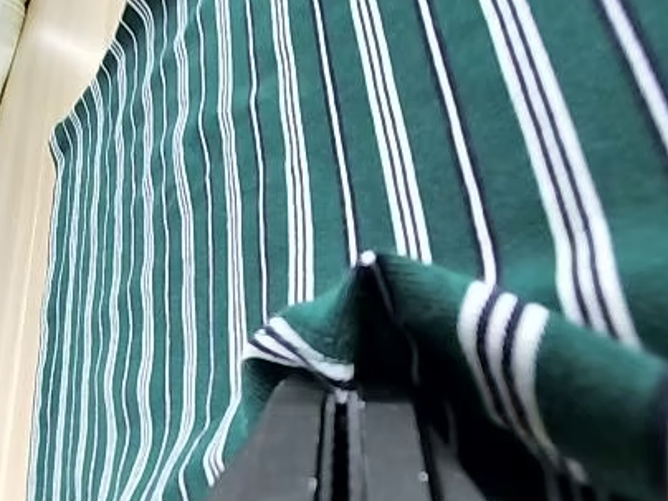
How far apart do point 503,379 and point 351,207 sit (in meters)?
0.084

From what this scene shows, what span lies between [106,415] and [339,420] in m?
0.173

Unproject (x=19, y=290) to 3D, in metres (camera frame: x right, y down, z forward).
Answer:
(-0.258, 0.033, 0.412)

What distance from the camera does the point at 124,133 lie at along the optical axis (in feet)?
0.935

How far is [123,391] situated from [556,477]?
18.2cm

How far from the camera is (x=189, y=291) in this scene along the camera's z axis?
8.33 inches

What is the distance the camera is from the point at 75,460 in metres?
0.227

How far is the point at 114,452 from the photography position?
196 millimetres

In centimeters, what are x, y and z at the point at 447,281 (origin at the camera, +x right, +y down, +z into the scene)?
(1.7, 0.5, 7.4)

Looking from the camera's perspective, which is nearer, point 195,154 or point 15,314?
point 195,154

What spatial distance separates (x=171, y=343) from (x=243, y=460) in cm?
15.3

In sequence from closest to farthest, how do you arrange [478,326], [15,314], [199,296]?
[478,326]
[199,296]
[15,314]

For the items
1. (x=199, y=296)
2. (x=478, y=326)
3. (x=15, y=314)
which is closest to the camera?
(x=478, y=326)

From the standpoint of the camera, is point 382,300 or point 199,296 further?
point 199,296

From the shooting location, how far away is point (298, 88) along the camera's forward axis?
0.193 meters

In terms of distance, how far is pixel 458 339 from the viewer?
7.0 centimetres

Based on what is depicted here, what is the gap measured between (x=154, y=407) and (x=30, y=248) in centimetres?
29.8

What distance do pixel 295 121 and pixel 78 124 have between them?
11.07 inches

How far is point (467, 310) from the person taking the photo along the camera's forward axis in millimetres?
70

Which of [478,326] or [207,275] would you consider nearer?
[478,326]

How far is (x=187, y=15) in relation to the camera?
0.245 meters

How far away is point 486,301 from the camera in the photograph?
71 mm

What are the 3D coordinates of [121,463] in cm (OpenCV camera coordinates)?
(-8.4, 8.4, 18.9)
